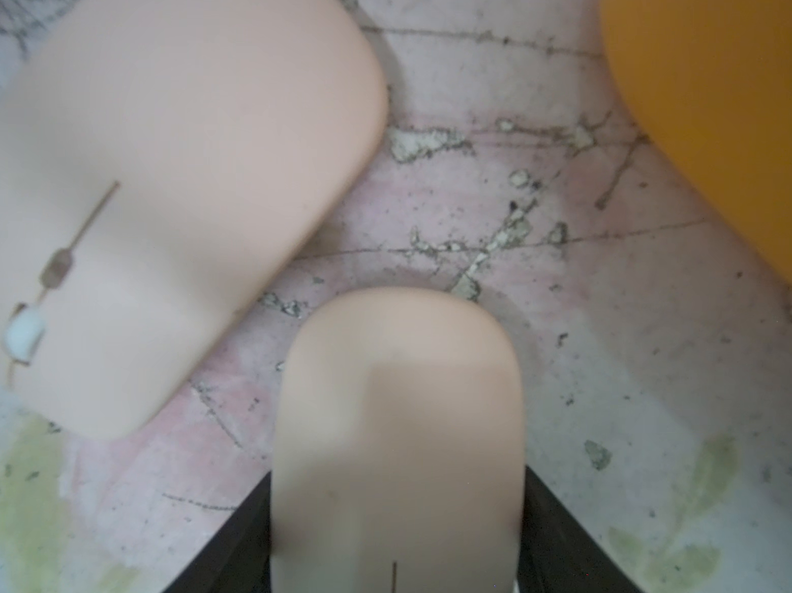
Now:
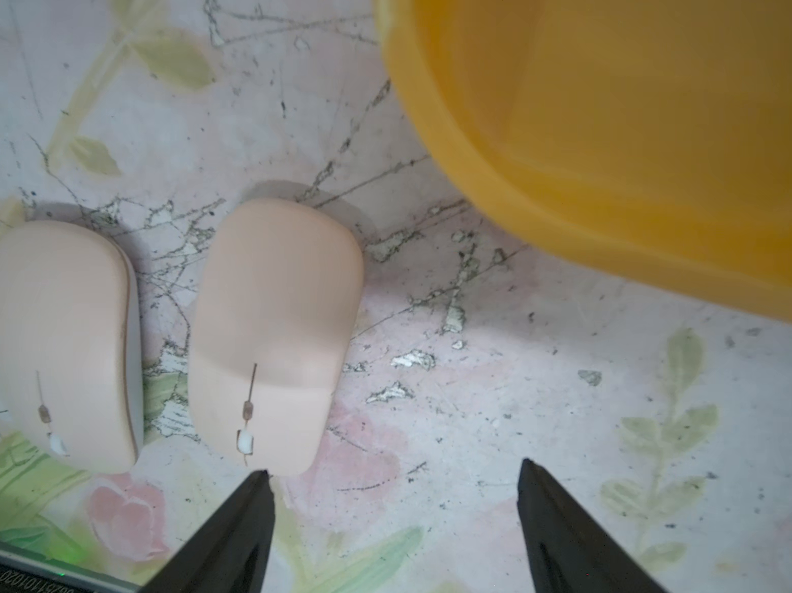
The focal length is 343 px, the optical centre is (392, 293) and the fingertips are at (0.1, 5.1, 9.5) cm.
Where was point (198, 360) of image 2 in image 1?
out of view
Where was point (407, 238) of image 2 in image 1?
[451, 146]
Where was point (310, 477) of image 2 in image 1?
[126, 456]
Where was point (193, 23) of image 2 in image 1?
out of view
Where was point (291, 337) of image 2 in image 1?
[201, 190]
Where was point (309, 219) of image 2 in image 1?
[330, 16]
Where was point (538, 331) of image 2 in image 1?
[562, 363]
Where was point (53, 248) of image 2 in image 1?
out of view
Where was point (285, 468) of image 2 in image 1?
[86, 421]
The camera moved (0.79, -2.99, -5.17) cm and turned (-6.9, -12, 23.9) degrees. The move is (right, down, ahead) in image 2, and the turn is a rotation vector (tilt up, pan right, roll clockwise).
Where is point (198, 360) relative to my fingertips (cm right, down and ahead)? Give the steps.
In image 1: out of view, so can't triangulate
Depth by eye ~ 12.6 cm
Right of the camera ~ -7.2 cm
Down from the camera ~ 2.3 cm
From the fingertips = (right, down, depth) - fingertips = (-7.2, 2.3, 12.6) - (0.1, 5.1, 9.5) = (-7.3, -2.8, 3.1) cm
Between the fingers? no
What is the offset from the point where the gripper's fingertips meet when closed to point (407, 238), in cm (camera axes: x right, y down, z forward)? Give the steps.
In image 1: (451, 146)
Lens distortion: small
With the camera's turn undone = (451, 146) rotated by (6.9, 12, -23.9) degrees = (450, 59)
Shift in y = 59 - 238 = -179 px
Pixels from centre = 59 - 293 = -234 px
Depth = (focal length * move down - pixels from centre * move ahead) / shift = (343 * (-2.99) - (-234) * (-5.17)) / (-179) = (-1025.57 - 1209.78) / (-179) = -2235.35 / (-179) = 12.5 cm
Right of the camera = (x - centre x) * depth / focal length = (407 - 392) * 12.5 / 343 = 0.5 cm
Down from the camera = (y - centre y) * depth / focal length = (238 - 293) * 12.5 / 343 = -2.0 cm
From the fingertips = (right, down, depth) - fingertips = (0.5, -2.0, 12.5) - (0.1, 5.1, 9.5) = (0.4, -7.1, 3.0) cm
Between the fingers? no
